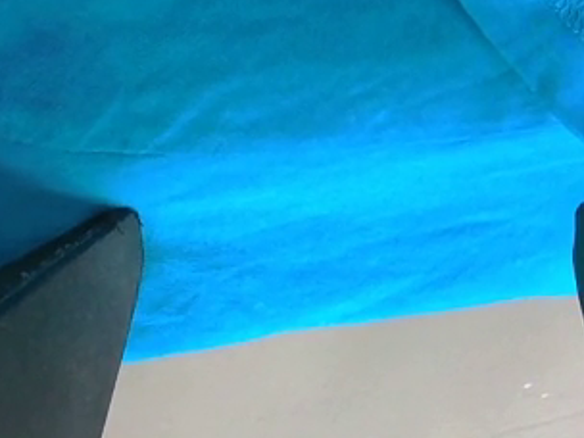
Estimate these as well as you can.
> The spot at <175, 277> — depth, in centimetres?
About 16.2 centimetres from the camera.
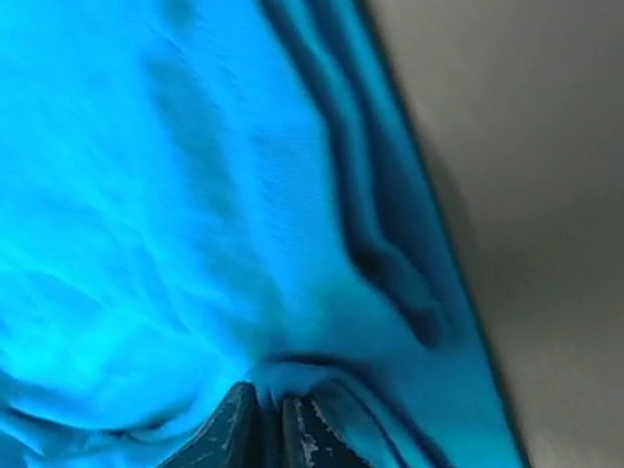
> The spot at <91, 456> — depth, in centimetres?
About 26.2 centimetres from the camera.
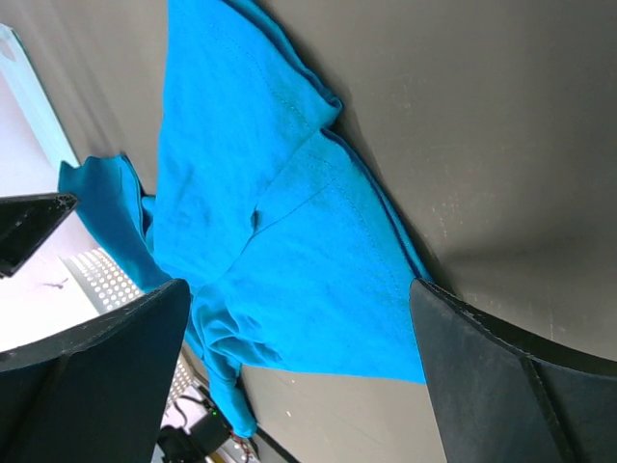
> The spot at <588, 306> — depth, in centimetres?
About 11.5 centimetres from the camera.
